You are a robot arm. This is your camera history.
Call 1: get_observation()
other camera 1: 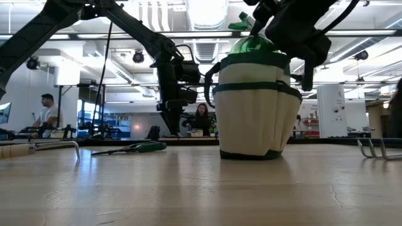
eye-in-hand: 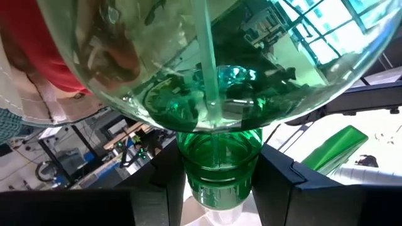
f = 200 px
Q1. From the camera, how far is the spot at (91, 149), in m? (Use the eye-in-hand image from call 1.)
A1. 3.11 m.

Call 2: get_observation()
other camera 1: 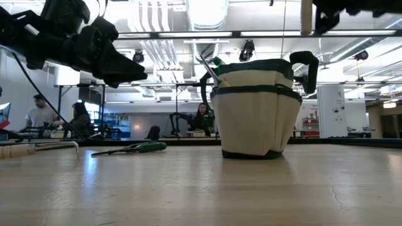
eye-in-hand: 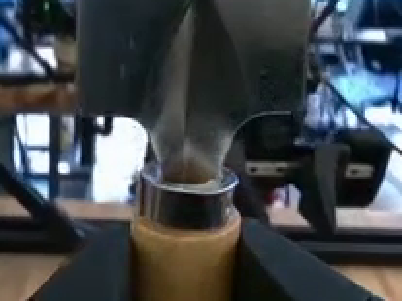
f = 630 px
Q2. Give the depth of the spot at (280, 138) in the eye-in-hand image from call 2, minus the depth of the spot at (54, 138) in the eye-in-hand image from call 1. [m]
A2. -2.80 m.

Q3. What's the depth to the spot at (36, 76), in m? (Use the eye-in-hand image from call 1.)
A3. 0.12 m.

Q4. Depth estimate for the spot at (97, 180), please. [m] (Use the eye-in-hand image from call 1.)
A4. 2.83 m.

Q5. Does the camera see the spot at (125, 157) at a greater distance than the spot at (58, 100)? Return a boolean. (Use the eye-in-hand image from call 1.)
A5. True

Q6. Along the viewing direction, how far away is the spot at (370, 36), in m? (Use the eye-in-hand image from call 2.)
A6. 4.43 m.

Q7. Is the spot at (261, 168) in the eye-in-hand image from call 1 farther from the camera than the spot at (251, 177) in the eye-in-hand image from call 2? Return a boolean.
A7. False

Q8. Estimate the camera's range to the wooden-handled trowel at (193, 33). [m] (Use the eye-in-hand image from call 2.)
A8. 0.08 m.

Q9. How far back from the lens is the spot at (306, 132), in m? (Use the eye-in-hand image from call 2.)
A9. 0.49 m.

